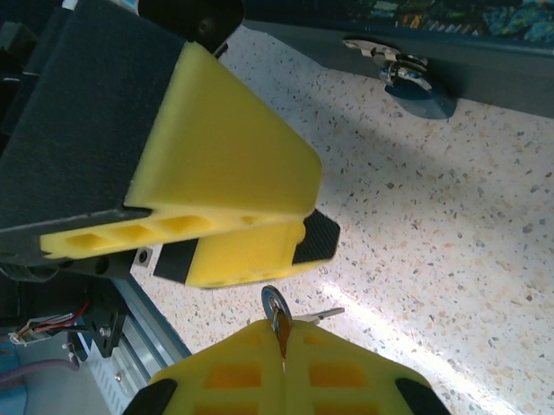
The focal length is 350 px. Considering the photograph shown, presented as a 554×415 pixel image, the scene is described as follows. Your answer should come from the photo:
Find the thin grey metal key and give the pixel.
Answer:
(327, 314)

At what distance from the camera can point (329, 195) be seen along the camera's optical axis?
8.15 inches

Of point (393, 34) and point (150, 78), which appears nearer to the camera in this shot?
point (150, 78)

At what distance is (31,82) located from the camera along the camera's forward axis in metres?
0.081

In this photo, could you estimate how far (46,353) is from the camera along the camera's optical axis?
540 millimetres

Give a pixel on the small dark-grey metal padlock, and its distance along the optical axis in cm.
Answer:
[408,82], 14.6 cm

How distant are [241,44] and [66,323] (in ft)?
1.198

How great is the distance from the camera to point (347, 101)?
0.202 m

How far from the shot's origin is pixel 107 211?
62 mm

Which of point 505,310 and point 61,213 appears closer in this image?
point 61,213

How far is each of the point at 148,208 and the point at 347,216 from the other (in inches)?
5.85

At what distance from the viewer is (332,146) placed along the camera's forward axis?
208 millimetres

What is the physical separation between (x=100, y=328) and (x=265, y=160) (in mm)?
394

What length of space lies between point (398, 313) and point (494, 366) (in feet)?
0.146

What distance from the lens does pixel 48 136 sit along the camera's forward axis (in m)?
0.068

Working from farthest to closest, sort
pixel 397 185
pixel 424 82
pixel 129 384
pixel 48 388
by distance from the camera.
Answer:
pixel 48 388 → pixel 129 384 → pixel 397 185 → pixel 424 82

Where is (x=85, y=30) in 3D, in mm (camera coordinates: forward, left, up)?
(74, 40, 38)

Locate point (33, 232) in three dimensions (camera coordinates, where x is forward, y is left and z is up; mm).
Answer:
(67, 46, -5)

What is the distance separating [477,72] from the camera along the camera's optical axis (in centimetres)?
12.5
